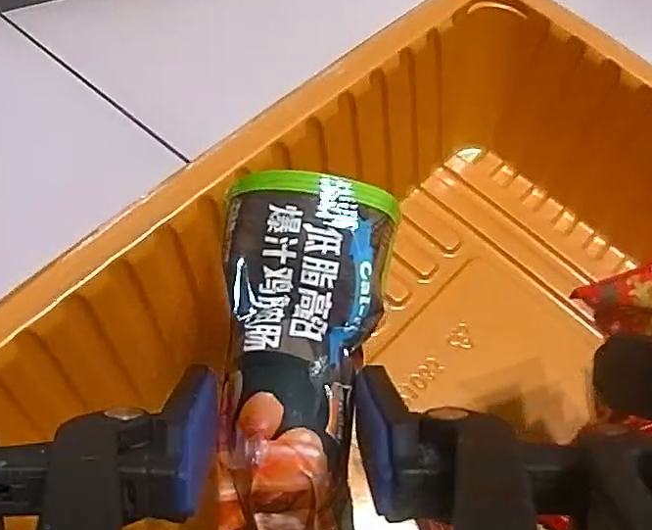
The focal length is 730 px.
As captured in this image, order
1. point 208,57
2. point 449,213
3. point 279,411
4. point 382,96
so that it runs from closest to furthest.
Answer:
point 279,411, point 382,96, point 449,213, point 208,57

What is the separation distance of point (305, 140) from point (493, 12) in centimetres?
10.0

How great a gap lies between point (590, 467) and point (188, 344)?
0.157 metres

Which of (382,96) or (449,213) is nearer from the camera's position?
(382,96)

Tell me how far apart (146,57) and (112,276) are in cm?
16.6

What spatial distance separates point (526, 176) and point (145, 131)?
161 mm

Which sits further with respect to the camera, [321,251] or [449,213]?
[449,213]

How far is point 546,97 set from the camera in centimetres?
27.2

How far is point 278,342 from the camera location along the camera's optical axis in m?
0.158

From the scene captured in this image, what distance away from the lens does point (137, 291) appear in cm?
19.8

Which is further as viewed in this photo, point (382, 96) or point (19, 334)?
point (382, 96)

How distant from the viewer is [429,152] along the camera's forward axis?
0.928 feet

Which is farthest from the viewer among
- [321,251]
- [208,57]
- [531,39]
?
[208,57]

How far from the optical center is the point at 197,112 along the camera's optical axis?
305 mm

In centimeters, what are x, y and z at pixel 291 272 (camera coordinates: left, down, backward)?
(0.8, 0.2, -16.7)

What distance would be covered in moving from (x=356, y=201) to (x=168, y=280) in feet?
0.211

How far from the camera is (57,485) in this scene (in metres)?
0.082

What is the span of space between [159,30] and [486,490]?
299mm

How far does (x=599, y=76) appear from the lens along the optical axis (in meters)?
0.254

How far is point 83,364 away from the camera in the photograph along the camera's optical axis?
0.640 ft

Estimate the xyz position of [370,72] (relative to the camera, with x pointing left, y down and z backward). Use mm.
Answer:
(-15, -62, -232)

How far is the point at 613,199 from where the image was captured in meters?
0.275

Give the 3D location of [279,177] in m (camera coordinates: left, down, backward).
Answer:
(0.011, -0.021, -0.176)
